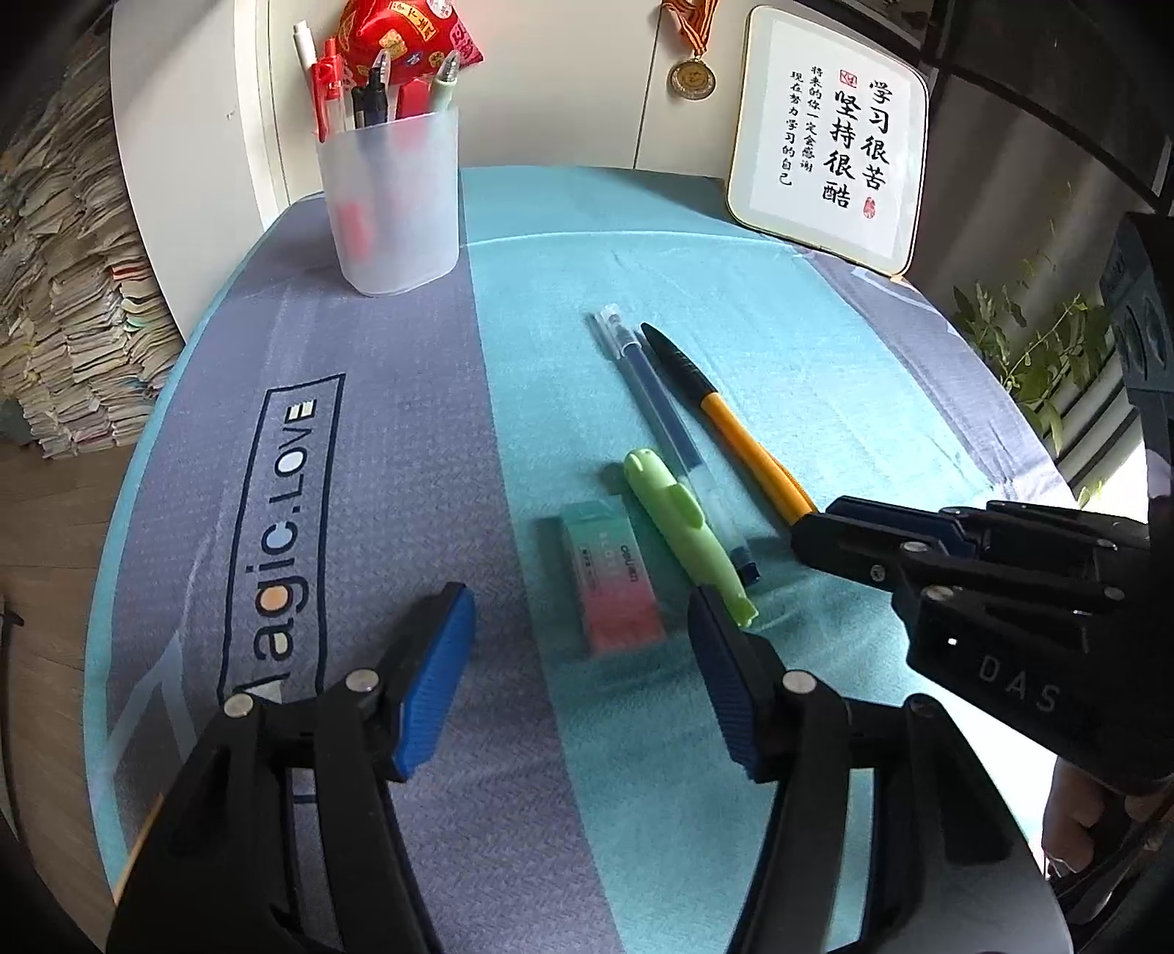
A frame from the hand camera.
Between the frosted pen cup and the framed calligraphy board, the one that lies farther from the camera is the framed calligraphy board.
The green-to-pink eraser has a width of 2 cm.
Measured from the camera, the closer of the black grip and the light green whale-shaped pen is the light green whale-shaped pen.
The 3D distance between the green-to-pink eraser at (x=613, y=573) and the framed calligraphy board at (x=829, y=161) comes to 39 cm.
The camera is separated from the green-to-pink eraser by 12 cm.
